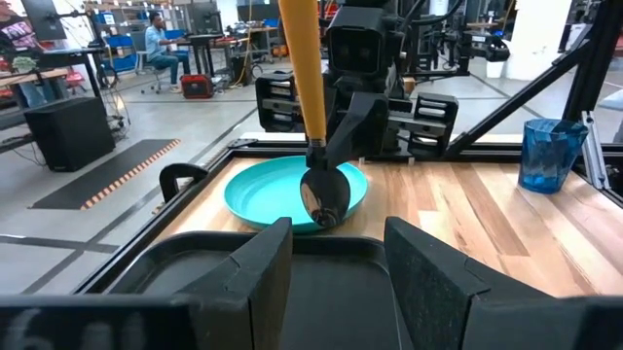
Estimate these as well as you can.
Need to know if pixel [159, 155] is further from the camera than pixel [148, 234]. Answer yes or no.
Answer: Yes.
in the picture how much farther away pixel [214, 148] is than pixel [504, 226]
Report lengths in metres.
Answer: 2.765
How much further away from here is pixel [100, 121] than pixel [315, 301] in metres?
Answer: 2.876
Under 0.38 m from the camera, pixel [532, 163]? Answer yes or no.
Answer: No.
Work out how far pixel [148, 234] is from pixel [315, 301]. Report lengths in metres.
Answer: 0.291
